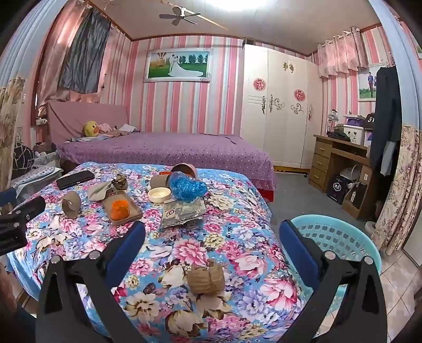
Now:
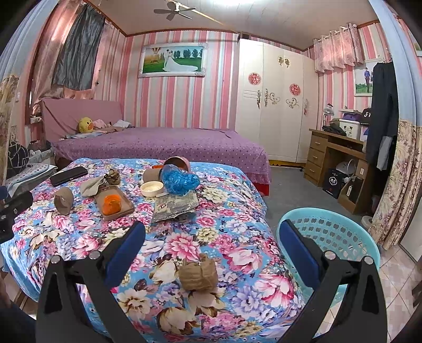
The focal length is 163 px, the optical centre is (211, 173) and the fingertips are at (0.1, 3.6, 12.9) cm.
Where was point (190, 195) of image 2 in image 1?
[197, 202]
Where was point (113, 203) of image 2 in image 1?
[121, 208]
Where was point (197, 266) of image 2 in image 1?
[205, 271]
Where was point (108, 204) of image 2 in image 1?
[116, 209]
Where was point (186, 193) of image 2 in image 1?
[194, 200]
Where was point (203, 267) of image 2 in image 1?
[211, 272]
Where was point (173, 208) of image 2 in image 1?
[181, 214]
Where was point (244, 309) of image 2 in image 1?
[250, 312]
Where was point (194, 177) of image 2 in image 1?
[202, 185]
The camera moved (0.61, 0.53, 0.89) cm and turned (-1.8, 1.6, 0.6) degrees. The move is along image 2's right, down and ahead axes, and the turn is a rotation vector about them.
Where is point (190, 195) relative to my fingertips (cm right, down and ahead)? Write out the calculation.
Match in image 1: (197, 202)
Lens distortion: small
Without the rotation = (197, 202) rotated by (1.8, -1.6, -0.6) degrees = (193, 197)
Disparity in x = 193 - 190 = 3 px, too small to triangulate
Depth ≈ 32.6 cm
Right of the camera = (x - centre x) * depth / focal length = (190 - 211) * 32.6 / 163 = -4.2 cm
Down from the camera = (y - centre y) * depth / focal length = (195 - 173) * 32.6 / 163 = 4.4 cm
Offset = (right, down, depth) - fingertips = (-4.2, 4.4, 32.6) - (0.1, 3.6, 12.9) = (-4.3, 0.8, 19.7) cm
Would closing now pinch that exact spot? no
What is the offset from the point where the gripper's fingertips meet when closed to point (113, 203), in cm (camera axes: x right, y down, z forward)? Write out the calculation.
Match in image 1: (121, 208)
Lens distortion: too large to triangulate
Depth ≈ 28.2 cm
Right of the camera ≈ -19.8 cm
Down from the camera ≈ 6.1 cm
Offset = (right, down, depth) - fingertips = (-19.8, 6.1, 28.2) - (0.1, 3.6, 12.9) = (-19.9, 2.5, 15.3) cm
Would closing now pinch that exact spot? no
